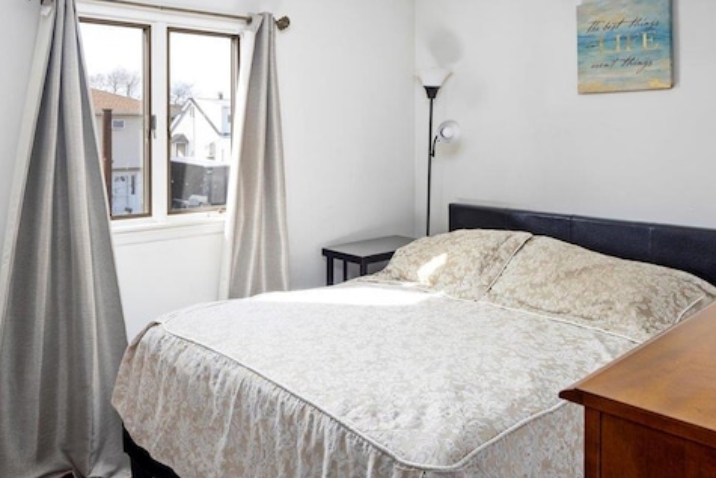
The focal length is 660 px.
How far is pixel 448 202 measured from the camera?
435 cm

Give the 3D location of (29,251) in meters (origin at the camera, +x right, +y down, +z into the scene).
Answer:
(-1.42, 0.05, 2.75)

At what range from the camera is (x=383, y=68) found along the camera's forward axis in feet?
14.0

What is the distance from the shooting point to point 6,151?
2.71 meters

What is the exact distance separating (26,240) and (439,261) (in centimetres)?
200

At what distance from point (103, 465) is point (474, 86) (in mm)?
2955

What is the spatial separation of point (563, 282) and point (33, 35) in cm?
259

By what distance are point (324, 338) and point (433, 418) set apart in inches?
29.8

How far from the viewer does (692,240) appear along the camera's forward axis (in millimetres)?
3191

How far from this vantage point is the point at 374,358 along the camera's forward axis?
2290 millimetres

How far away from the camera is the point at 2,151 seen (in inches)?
106

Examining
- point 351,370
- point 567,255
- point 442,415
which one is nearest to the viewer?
point 442,415

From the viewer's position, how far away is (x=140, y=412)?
8.29ft

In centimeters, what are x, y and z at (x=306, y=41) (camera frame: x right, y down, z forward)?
(-30, -116, 382)

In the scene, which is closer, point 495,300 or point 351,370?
point 351,370

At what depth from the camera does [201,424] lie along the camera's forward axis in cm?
222

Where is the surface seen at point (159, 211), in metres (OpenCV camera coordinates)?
(-1.02, -0.14, 3.31)

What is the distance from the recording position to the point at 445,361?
228cm

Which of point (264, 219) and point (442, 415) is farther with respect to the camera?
point (264, 219)

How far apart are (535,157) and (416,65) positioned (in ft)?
3.60

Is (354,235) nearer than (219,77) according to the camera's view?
No

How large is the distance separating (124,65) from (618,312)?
2.53m

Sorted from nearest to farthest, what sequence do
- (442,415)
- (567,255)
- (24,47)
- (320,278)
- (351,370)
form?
(442,415)
(351,370)
(24,47)
(567,255)
(320,278)
